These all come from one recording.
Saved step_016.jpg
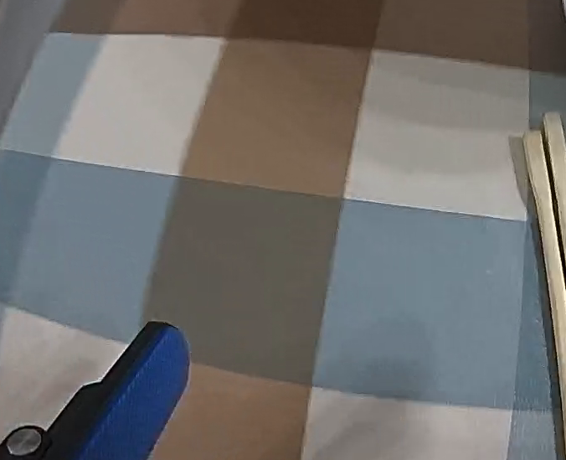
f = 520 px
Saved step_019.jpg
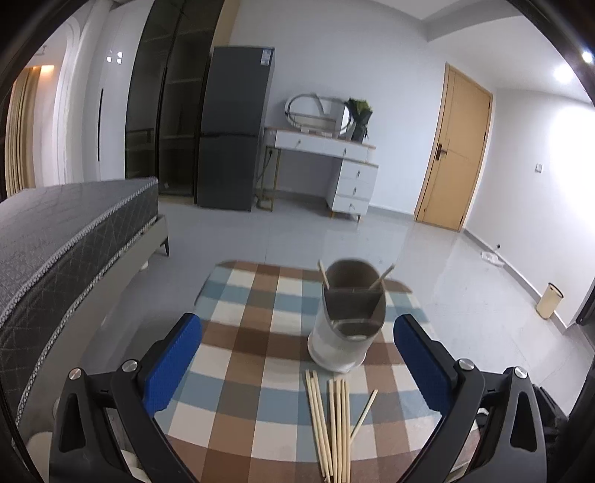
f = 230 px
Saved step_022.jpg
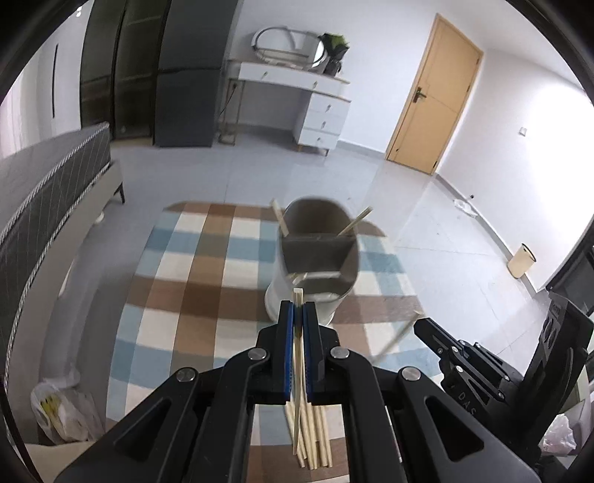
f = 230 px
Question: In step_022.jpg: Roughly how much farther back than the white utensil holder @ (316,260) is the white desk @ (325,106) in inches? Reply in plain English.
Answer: 48.1 inches behind.

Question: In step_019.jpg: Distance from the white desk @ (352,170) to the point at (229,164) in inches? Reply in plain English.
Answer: roughly 40.2 inches

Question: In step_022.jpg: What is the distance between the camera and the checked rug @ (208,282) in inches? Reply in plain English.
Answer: The checked rug @ (208,282) sits about 14.6 inches away.

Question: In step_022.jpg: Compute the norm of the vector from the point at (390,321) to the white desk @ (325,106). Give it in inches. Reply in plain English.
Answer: Around 67.6 inches.

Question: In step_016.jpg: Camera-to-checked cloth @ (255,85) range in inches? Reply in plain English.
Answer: The checked cloth @ (255,85) sits about 7.3 inches away.

